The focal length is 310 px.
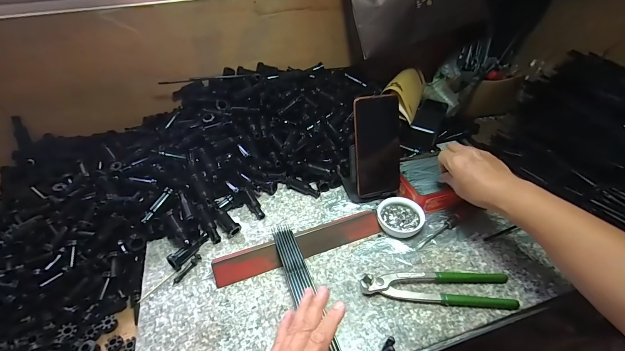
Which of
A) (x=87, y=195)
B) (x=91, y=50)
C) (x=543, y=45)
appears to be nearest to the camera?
(x=87, y=195)

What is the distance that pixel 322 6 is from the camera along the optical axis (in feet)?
2.165

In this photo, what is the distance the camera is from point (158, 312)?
40.6 cm

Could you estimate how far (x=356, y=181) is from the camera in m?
0.524

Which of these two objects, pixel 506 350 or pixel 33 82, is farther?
pixel 506 350

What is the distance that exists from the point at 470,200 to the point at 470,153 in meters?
0.067

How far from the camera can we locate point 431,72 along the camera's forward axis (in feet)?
2.677

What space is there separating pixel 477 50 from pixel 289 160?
0.542 metres

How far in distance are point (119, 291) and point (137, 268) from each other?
3.7cm

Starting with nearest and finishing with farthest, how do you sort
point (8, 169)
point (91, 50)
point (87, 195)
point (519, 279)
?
point (519, 279) < point (87, 195) < point (8, 169) < point (91, 50)

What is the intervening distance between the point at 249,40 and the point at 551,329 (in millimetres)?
986

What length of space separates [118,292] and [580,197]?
75.5 centimetres

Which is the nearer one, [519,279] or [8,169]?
[519,279]

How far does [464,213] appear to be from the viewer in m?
0.518

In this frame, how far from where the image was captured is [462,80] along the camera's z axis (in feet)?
2.410

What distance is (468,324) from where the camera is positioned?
0.387 meters

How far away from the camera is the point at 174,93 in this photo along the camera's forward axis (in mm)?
673

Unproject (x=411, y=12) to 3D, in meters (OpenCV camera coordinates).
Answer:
(0.201, -0.331, 0.618)

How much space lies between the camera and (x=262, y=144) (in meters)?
0.588

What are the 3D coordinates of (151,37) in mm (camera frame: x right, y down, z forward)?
(-324, -277, 613)

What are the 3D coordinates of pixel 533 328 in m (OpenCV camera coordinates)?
(0.551, 0.382, 0.763)

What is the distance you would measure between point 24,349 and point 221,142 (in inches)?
14.83
